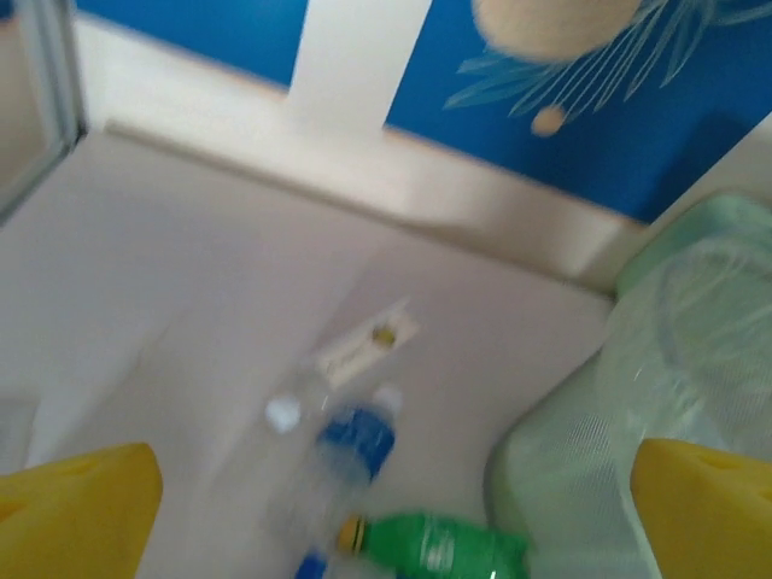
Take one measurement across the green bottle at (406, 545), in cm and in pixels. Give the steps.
True span ≈ 16.6 cm
Edge pixels: (338, 545), (526, 545)
Apparent span = 526 - 338 = 188 px
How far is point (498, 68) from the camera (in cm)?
54.3
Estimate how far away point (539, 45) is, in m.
0.519
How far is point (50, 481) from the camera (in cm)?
7.4
